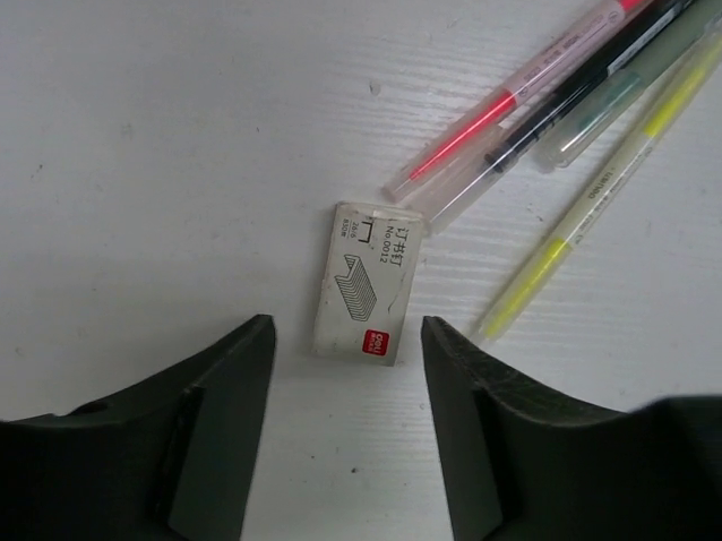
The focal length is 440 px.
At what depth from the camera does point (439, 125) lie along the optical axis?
0.16 metres

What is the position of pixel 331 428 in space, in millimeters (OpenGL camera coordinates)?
(-12, -62, -174)

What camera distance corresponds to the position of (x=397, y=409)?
0.17 m

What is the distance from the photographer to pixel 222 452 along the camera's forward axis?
9.7cm

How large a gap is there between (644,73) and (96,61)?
0.638ft

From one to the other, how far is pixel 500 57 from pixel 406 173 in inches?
2.13

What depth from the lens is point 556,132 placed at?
16.1cm

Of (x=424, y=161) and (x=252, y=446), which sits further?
(x=424, y=161)

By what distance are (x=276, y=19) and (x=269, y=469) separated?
0.17 metres

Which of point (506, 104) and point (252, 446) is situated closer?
point (252, 446)

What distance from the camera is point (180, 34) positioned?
0.509ft

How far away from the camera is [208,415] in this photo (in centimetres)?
8.9

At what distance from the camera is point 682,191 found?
170 mm

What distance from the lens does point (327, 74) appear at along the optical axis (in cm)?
15.9

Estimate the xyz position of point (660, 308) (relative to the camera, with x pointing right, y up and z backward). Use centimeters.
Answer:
(12.0, -1.5, -17.5)

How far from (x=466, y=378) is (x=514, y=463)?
1.17 inches

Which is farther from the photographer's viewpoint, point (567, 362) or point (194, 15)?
point (567, 362)

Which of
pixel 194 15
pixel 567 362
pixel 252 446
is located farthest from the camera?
pixel 567 362

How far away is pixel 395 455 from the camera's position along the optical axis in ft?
0.58

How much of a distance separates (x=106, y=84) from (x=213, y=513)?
0.477ft

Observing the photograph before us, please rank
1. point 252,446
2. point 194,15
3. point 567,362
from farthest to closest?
1. point 567,362
2. point 194,15
3. point 252,446

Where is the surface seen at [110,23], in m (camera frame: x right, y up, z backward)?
(-0.087, 0.086, -0.154)

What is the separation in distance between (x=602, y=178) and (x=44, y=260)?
8.24 inches
